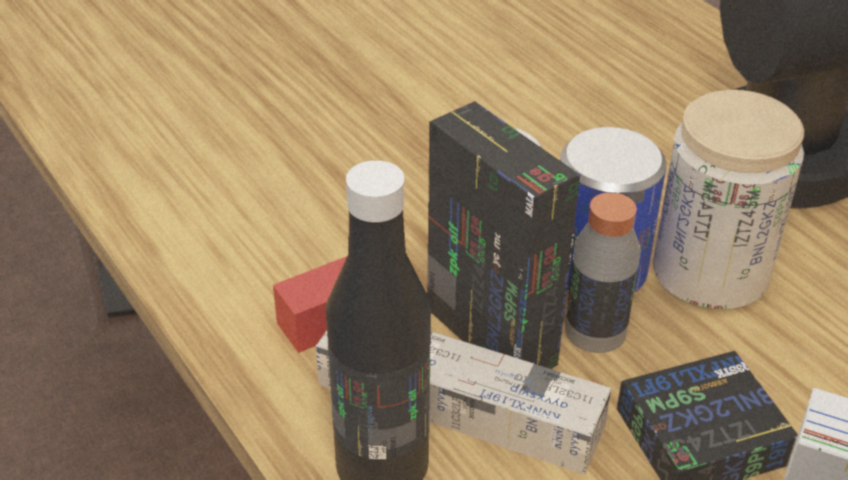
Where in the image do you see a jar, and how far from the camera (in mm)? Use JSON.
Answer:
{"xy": [727, 198], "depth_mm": 807}

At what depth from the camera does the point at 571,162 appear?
2.730 feet

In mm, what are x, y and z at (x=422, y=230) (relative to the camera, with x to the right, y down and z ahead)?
(-1, -7, 946)

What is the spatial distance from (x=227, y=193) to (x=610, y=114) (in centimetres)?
34.7

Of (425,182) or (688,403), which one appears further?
(425,182)

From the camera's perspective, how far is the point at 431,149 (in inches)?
30.68

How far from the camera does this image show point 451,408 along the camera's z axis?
2.551ft

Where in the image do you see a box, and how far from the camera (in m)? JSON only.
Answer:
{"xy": [498, 235], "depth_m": 0.756}

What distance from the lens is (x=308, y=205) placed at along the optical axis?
96.8 centimetres

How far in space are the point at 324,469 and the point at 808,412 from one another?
0.32m

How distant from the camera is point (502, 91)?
1.09 m

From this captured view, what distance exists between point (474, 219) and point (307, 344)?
0.16m

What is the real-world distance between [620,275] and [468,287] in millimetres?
102

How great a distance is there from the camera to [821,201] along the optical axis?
3.157 feet

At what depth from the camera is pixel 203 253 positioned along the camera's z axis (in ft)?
3.03

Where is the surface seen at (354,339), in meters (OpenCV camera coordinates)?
(-0.038, 0.055, 0.660)

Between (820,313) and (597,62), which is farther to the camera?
(597,62)

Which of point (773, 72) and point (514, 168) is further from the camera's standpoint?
point (773, 72)

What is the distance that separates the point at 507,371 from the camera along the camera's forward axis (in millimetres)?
779
